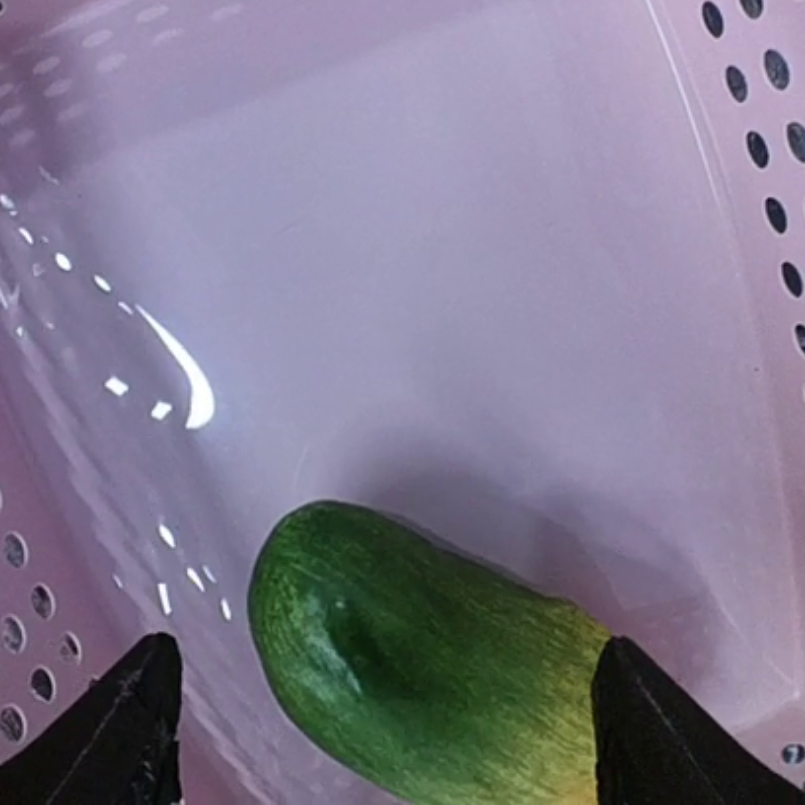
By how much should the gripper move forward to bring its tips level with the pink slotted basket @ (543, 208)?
3.3 in
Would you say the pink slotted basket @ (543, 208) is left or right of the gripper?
right
